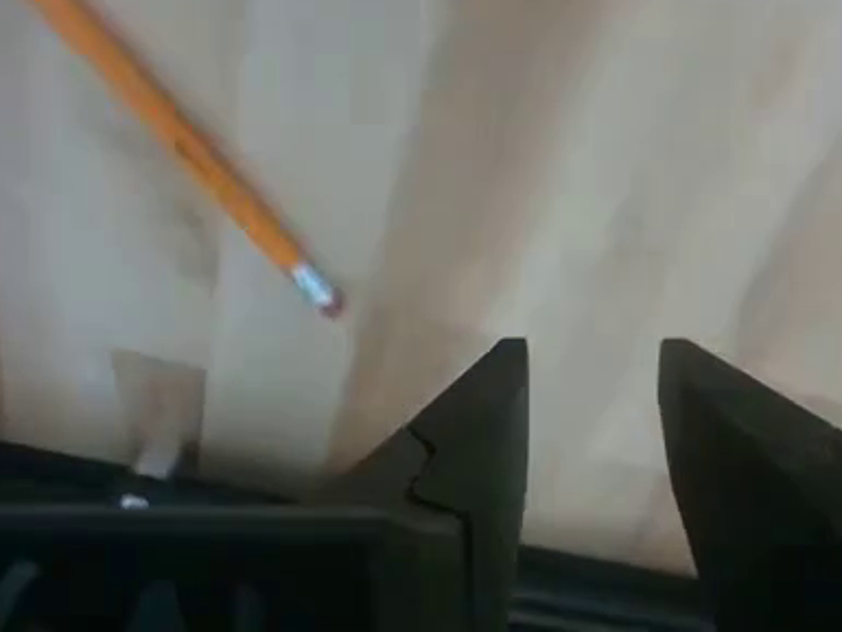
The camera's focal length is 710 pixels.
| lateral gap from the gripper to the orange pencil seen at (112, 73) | left 117 mm |
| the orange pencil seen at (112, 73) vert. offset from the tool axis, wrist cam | up 33 mm |
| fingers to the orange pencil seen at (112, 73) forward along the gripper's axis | 88 mm |
